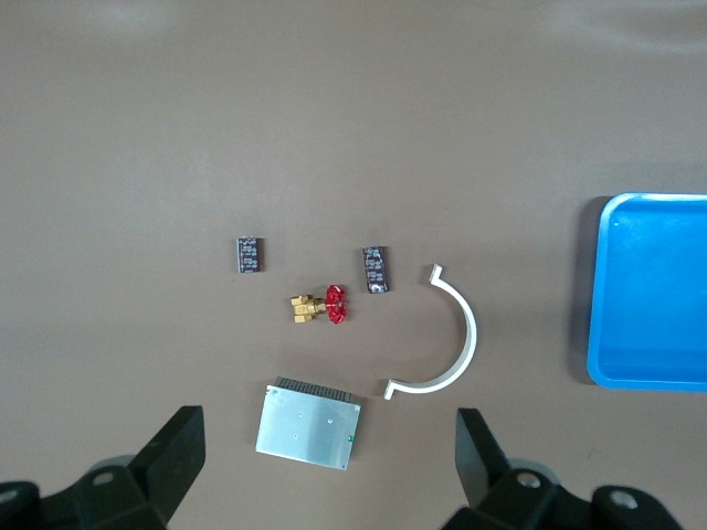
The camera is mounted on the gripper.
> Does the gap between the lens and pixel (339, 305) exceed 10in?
yes
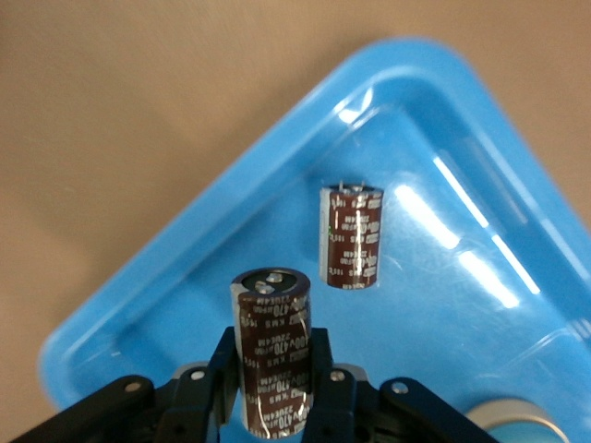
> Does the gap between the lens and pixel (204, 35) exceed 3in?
yes
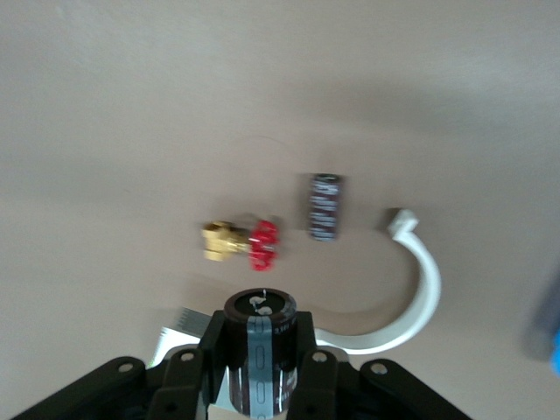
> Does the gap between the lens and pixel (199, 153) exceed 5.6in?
yes
